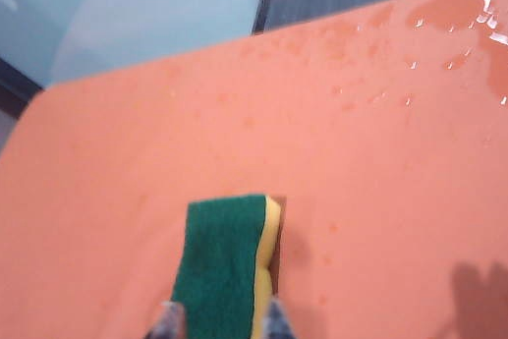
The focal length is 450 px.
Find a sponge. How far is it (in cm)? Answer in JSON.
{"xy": [222, 285], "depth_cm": 30.5}
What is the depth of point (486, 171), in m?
0.29
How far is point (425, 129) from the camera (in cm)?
32.5
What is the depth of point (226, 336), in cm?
28.2
